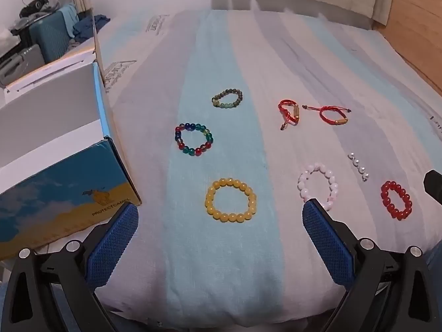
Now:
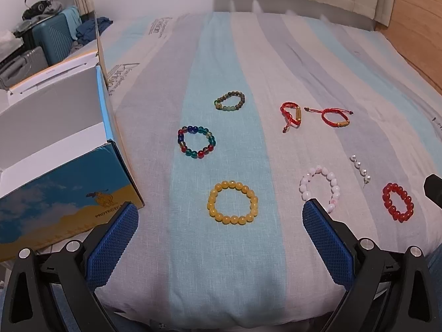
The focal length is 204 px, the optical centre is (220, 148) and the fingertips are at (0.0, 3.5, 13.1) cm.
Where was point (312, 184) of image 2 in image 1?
[310, 182]
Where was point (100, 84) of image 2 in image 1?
[96, 81]
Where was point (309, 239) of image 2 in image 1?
[307, 235]
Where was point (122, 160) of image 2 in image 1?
[119, 157]
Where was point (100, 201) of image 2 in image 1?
[97, 198]
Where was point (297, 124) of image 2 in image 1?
[295, 122]
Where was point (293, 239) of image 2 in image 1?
[290, 234]
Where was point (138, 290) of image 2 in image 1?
[136, 288]
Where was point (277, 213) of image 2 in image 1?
[275, 209]
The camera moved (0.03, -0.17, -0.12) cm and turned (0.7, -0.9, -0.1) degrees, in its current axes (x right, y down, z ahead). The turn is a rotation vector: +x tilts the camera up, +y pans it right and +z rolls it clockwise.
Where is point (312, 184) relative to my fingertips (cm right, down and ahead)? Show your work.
In image 1: (310, 182)
Lens distortion: small
With the camera's turn undone = (310, 182) rotated by (-0.7, 0.9, 0.1) degrees = (314, 185)
Parallax in x = 314 - 312 = 2 px, too small to triangulate
Depth ≈ 26.9 cm
Right of the camera ≈ 13.3 cm
Down from the camera ≈ 5.3 cm
Offset = (right, down, depth) - fingertips = (13.3, 5.3, 26.9) - (0.0, 3.5, 13.1) = (13.3, 1.8, 13.8) cm
Between the fingers? no
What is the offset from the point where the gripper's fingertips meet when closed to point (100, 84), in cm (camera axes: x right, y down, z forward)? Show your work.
In image 1: (96, 81)
Lens distortion: too large to triangulate
Depth ≈ 23.8 cm
Right of the camera ≈ -16.8 cm
Down from the camera ≈ -8.9 cm
Offset = (right, down, depth) - fingertips = (-16.8, -8.9, 23.8) - (0.0, 3.5, 13.1) = (-16.8, -12.4, 10.7) cm
Between the fingers? no
